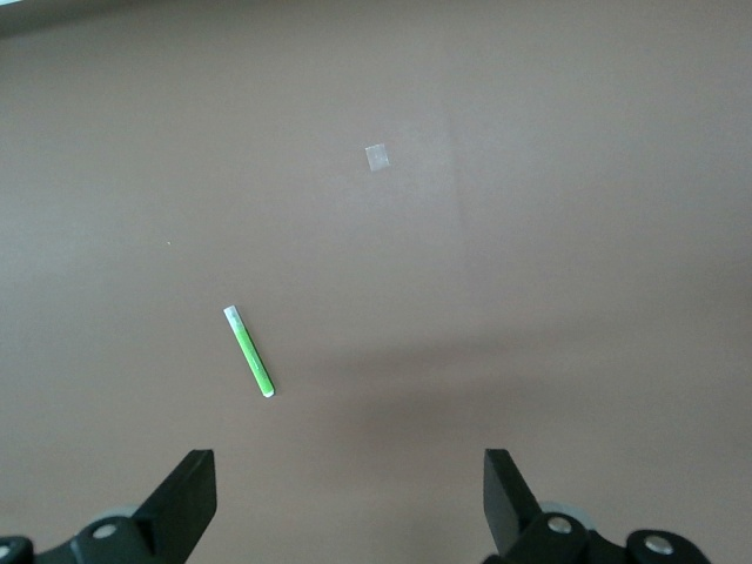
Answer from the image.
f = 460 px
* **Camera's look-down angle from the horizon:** 81 deg
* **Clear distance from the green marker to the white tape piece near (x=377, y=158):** 0.257 meters
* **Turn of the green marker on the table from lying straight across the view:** 64 deg
